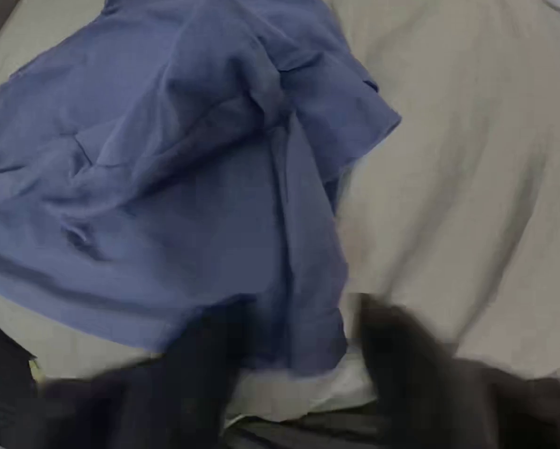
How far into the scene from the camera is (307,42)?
177 millimetres

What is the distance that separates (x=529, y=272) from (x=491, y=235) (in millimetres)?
40

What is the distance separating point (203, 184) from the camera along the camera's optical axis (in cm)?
19.2

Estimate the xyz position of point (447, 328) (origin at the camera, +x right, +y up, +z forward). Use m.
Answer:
(0.090, -0.061, 0.123)

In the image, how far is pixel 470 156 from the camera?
0.418ft

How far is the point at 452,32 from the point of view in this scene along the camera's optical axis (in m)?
0.134

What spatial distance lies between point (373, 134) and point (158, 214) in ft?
0.540

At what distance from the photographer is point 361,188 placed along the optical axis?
0.139 m

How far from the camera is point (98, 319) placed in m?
0.195

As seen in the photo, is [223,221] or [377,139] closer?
[377,139]

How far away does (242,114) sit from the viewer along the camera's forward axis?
0.605ft

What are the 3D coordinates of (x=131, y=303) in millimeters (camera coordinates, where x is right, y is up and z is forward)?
(-122, -67, 195)

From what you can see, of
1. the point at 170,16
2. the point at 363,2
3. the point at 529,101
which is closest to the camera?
the point at 529,101

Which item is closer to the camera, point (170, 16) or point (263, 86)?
point (263, 86)

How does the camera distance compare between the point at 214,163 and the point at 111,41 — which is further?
the point at 111,41

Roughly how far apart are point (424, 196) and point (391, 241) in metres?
0.031

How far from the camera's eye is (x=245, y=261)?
0.590 feet

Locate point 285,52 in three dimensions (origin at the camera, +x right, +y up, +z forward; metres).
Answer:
(0.003, 0.132, 0.178)

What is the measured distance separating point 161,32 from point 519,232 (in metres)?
0.352

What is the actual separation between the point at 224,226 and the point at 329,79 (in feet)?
0.428

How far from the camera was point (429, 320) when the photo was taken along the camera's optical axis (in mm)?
125

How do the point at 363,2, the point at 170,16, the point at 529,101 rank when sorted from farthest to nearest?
the point at 170,16 → the point at 363,2 → the point at 529,101

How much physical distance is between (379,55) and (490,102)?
83 millimetres
